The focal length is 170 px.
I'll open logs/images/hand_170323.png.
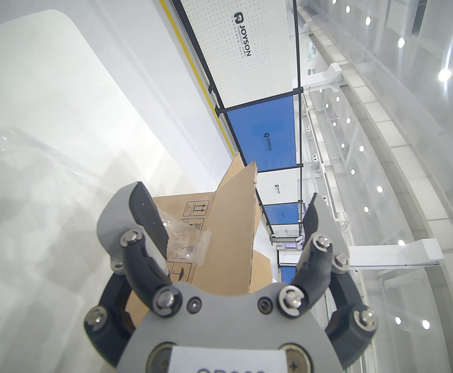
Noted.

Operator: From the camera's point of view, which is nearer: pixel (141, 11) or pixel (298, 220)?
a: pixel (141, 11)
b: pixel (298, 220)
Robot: a
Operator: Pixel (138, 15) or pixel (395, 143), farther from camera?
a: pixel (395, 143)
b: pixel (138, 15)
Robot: a
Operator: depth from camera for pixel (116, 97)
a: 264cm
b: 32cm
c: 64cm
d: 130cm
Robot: b
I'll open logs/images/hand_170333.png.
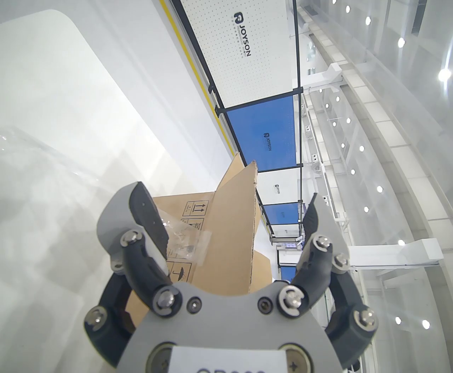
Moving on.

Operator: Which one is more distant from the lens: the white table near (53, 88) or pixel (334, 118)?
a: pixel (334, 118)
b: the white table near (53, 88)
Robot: a
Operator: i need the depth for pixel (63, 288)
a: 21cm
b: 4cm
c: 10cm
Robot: a
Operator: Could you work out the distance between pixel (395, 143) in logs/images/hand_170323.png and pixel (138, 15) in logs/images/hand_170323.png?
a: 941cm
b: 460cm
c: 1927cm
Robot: a
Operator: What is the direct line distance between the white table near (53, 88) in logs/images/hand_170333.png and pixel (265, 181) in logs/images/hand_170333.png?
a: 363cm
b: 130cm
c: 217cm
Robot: a
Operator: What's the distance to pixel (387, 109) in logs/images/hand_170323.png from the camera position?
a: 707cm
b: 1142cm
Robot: a
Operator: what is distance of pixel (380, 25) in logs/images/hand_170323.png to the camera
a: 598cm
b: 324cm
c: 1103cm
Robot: a
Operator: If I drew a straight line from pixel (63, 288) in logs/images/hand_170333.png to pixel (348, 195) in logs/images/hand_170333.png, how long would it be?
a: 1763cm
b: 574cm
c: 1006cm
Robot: c
